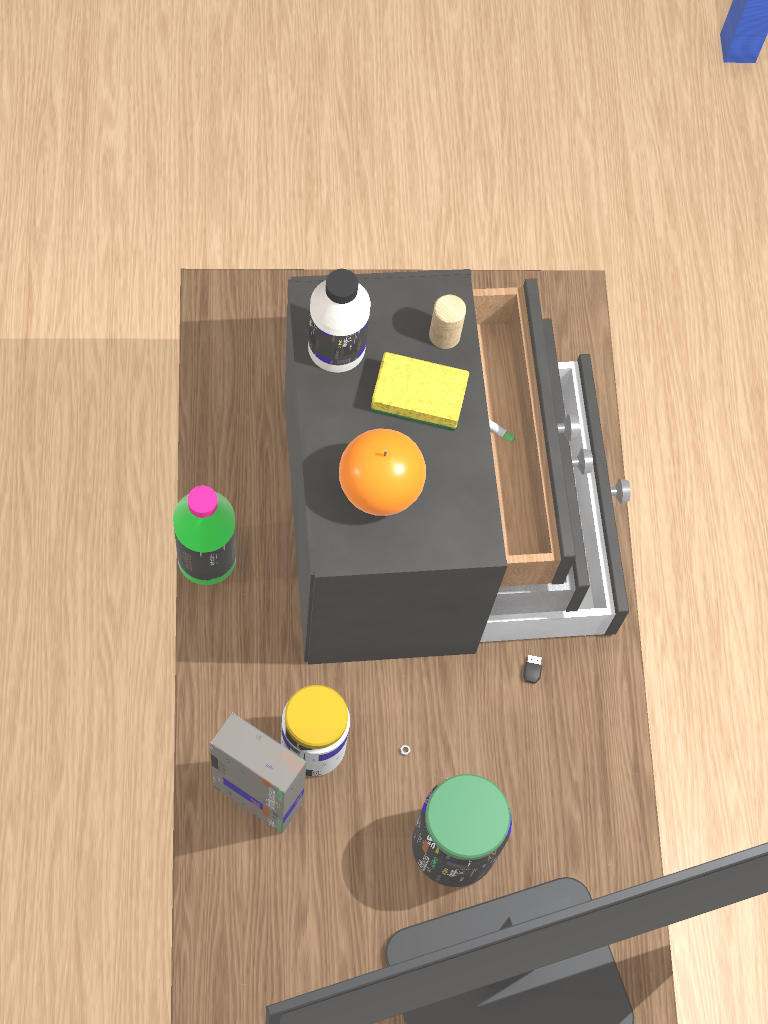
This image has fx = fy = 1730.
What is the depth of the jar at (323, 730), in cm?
175.6
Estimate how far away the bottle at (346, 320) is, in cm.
161.3
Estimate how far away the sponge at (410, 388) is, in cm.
167.0
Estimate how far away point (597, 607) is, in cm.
187.2
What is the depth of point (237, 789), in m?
1.734
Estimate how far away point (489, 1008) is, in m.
1.715
